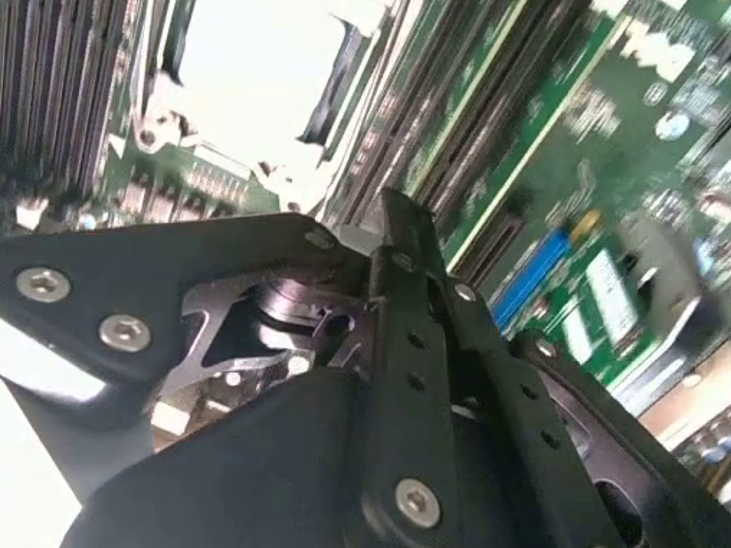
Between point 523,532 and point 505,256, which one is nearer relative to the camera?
point 523,532

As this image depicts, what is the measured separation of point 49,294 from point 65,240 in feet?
0.04

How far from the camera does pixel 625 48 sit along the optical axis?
0.16m

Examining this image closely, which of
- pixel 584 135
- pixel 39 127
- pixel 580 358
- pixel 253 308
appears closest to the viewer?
pixel 253 308

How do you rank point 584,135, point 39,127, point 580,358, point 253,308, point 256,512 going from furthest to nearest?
point 39,127 → point 584,135 → point 580,358 → point 253,308 → point 256,512

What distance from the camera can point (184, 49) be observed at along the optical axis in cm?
17.0

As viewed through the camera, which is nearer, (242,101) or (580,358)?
(580,358)

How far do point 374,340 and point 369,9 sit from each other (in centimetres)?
10.8

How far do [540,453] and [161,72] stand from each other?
156 mm

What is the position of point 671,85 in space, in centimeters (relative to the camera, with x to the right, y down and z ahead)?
(9.0, -5.5, 16.5)

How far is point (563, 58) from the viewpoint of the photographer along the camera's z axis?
0.516ft

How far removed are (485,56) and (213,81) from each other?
0.271ft

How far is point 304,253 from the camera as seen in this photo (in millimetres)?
116

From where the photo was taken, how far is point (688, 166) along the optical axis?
177mm

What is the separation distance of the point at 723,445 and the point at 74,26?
284 mm

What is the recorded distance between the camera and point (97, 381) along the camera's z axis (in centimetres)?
6.8

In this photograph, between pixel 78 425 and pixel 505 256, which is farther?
pixel 505 256

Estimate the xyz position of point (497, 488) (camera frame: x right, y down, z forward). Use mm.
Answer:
(19, 31, 83)

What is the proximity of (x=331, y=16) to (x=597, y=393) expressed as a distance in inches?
4.77

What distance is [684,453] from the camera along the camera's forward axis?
24.5 centimetres

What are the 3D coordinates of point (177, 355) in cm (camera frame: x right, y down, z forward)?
(-2.5, 1.1, 7.6)

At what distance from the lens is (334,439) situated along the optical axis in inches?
3.06

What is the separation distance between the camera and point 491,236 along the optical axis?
0.649ft
